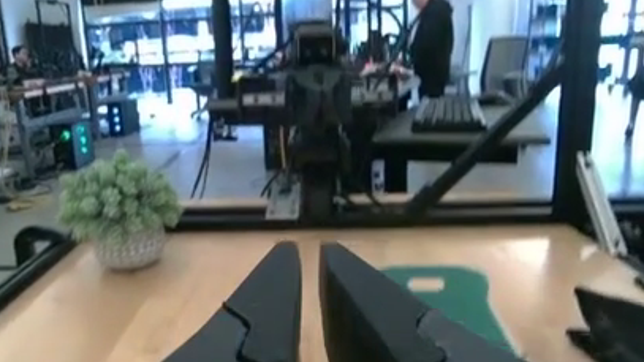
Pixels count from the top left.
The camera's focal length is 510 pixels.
Question: How far away from the viewer does the surface at (193, 342) sit?
Answer: I'd say 2.5 in.

Question: Estimate depth: the surface at (105, 81).
Answer: It's 206.4 in away.

Question: Looking at this photo, what's the depth of the surface at (526, 150)?
Answer: I'd estimate 43.3 in.

Question: If I'm looking through this camera, how far away is the surface at (116, 230)?
Answer: Roughly 23.3 in.

Question: What depth would a depth sensor at the camera report for the surface at (24, 198)?
Answer: The depth is 158.0 in.

